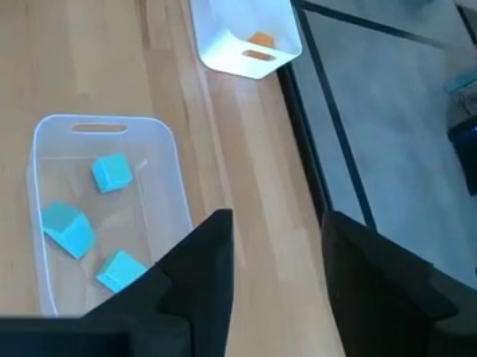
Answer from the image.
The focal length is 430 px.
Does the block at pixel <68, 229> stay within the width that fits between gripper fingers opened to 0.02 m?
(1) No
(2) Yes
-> 1
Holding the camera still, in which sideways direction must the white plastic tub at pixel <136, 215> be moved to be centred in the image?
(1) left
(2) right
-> 2
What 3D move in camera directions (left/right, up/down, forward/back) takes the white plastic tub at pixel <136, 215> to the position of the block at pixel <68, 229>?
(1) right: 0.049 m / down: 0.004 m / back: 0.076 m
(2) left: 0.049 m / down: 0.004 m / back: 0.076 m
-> 2
